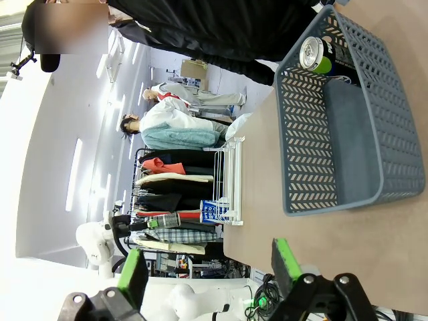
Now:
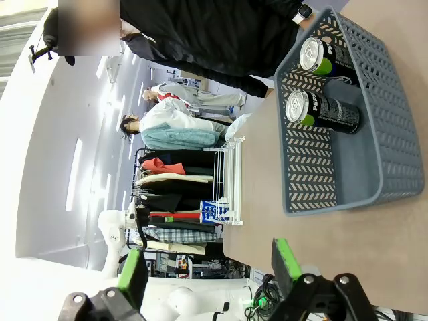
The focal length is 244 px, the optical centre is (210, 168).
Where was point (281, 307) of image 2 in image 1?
on the gripper
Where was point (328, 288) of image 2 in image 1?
on the gripper
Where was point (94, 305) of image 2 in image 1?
on the gripper
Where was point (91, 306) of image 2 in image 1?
on the gripper
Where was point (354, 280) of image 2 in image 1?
on the gripper
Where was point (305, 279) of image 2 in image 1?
on the gripper
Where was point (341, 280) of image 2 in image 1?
on the gripper
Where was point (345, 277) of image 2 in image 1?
on the gripper
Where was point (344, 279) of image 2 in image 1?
on the gripper
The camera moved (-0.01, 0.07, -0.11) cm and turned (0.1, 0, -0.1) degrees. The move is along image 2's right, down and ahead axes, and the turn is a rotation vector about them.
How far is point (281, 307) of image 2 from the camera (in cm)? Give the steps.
Same point in image 1: it moves with the camera, so can't triangulate
Depth by eye ≈ 8.1 cm
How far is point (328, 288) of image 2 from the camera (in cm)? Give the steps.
Same point in image 1: it moves with the camera, so can't triangulate
Depth by eye ≈ 8.9 cm
